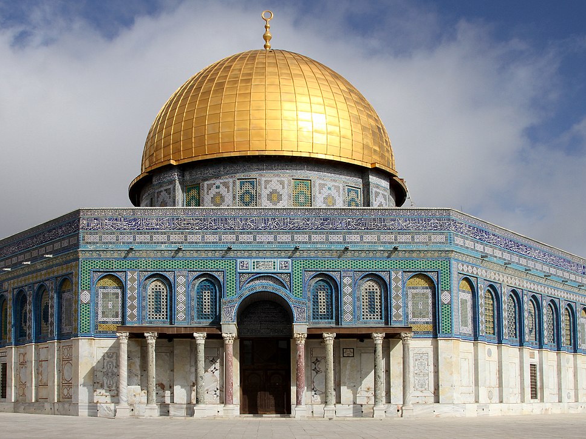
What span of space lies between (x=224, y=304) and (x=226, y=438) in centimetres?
1011

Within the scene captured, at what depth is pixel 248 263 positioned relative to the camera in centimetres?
2878

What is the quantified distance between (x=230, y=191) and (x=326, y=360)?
798 cm

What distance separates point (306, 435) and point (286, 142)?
15.4 m

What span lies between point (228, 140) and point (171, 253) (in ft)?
19.4

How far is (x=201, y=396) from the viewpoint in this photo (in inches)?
1076

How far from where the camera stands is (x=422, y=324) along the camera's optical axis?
94.7 feet

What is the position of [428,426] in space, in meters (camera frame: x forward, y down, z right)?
(22.98, 5.16, 3.37)

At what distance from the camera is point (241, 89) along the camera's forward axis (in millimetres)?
34177

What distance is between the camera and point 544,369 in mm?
33469

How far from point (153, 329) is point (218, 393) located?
2.99 metres

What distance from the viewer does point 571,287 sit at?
36526 millimetres

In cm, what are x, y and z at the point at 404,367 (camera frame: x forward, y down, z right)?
(2777, 445, 334)

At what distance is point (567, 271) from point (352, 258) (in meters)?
11.4

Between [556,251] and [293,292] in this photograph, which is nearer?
[293,292]

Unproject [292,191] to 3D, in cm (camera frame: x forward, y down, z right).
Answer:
(3273, -98, -2)

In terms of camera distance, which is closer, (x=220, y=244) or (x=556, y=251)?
(x=220, y=244)

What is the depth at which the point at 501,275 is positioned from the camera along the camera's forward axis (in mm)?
31709

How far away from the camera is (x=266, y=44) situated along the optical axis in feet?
125

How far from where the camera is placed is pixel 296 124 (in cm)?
3327
